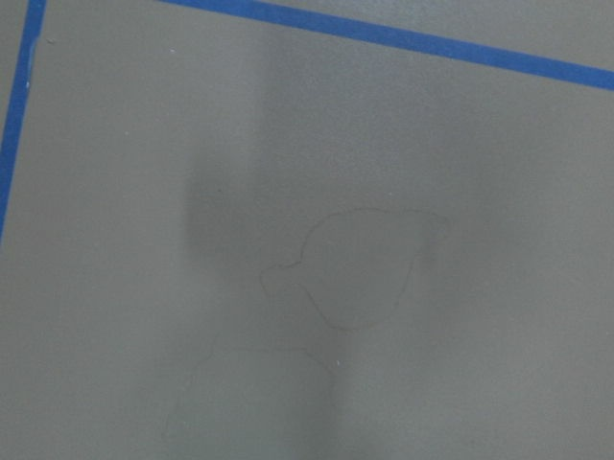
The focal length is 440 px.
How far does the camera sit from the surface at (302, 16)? It's 24 cm away.
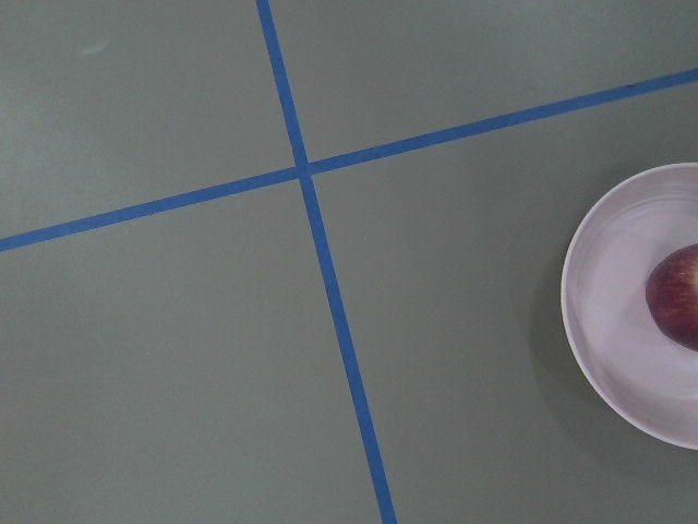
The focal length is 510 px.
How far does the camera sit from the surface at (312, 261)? It's 39 cm away.
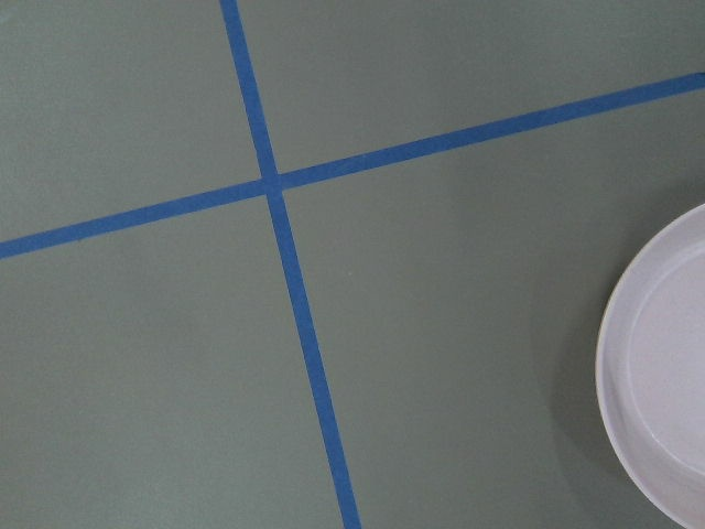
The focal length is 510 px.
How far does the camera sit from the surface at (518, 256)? It's 31 cm away.
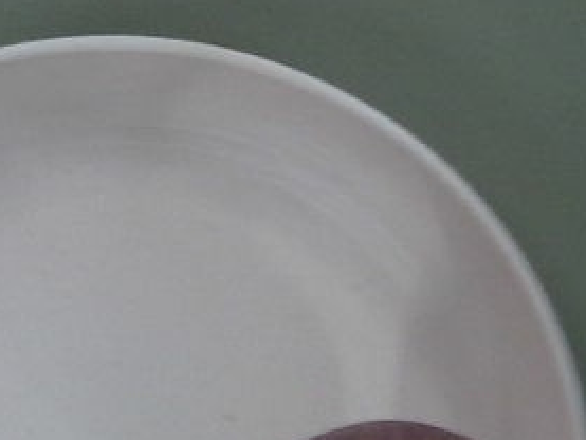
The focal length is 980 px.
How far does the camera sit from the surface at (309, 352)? It's 24 cm away.
